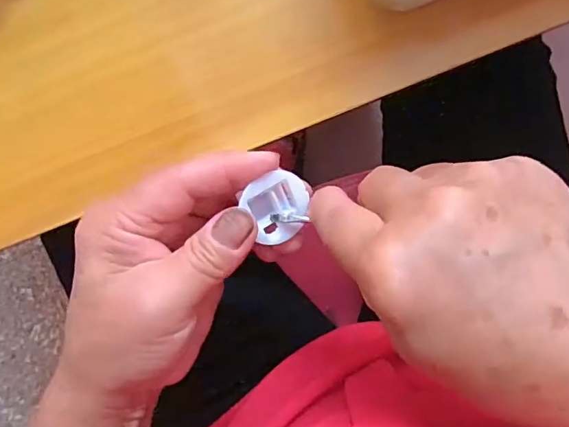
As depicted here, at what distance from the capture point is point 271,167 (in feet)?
0.649

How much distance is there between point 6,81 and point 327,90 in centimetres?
17.4

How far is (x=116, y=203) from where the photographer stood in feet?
0.618

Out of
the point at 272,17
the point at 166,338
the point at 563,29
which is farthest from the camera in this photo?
the point at 563,29

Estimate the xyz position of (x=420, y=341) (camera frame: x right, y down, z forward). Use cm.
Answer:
(4.0, 3.8, 14.0)

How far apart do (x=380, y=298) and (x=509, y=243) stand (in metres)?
0.040

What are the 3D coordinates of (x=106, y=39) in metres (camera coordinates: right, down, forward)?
(-0.096, -0.094, 0.251)

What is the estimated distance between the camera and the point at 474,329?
134 mm

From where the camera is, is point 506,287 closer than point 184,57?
Yes

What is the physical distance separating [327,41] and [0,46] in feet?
0.583

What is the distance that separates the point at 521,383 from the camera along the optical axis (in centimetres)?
13.4

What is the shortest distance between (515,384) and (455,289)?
0.032 m

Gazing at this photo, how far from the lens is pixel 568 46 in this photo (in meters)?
0.751

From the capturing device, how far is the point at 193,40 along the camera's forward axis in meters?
0.249

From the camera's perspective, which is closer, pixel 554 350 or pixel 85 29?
pixel 554 350

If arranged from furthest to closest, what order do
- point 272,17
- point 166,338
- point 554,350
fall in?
point 272,17, point 166,338, point 554,350

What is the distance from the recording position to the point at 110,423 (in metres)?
0.209

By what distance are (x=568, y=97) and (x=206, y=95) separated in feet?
2.470

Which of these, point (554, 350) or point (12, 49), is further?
point (12, 49)

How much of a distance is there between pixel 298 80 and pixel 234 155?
0.261 ft

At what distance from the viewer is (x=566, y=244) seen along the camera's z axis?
0.141 m

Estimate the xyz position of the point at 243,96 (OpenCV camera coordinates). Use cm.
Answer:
(-2.2, -6.2, 24.8)

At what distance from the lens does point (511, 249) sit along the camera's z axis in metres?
0.136
